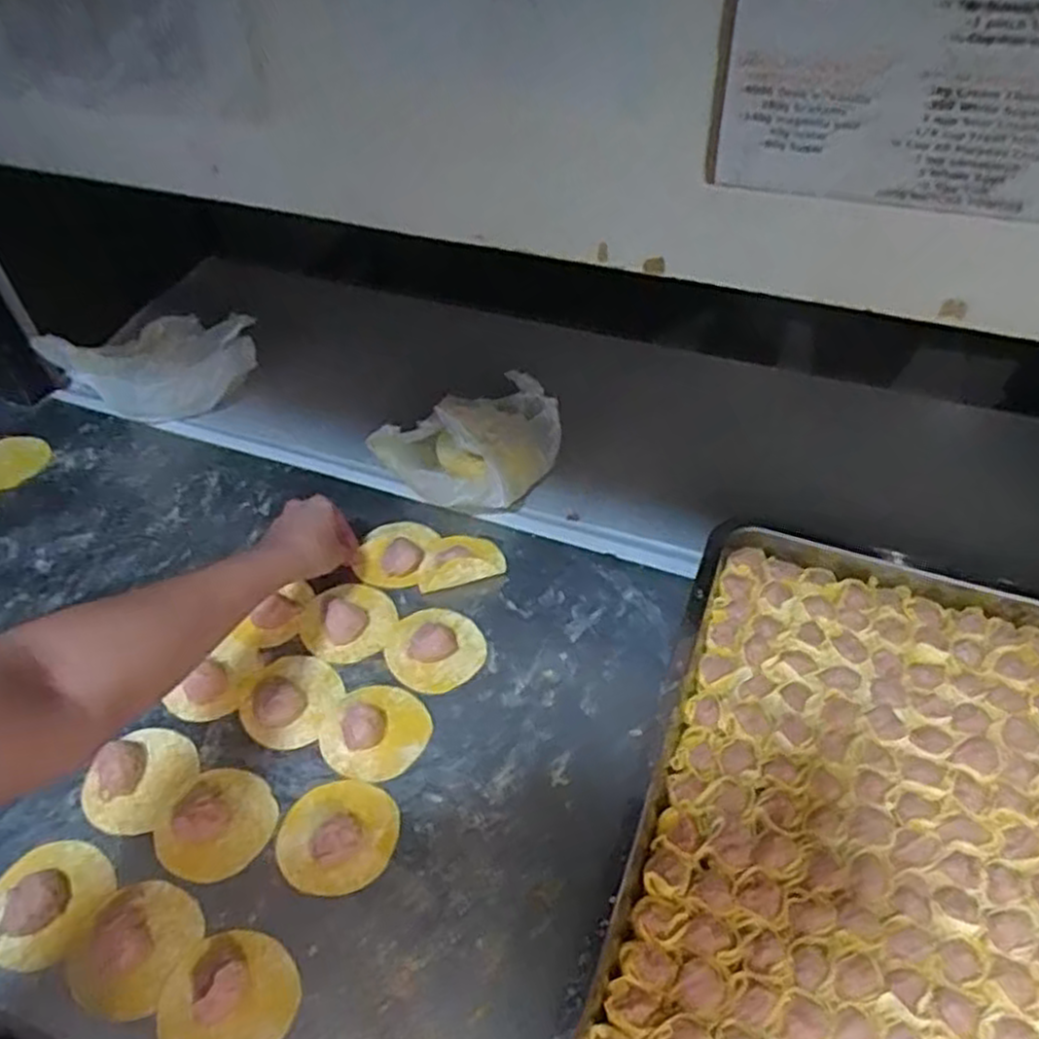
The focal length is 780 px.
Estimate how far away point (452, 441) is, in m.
0.694
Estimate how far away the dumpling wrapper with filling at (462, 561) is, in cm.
69.7
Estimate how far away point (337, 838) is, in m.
0.534
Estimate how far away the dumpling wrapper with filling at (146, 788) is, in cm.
57.5
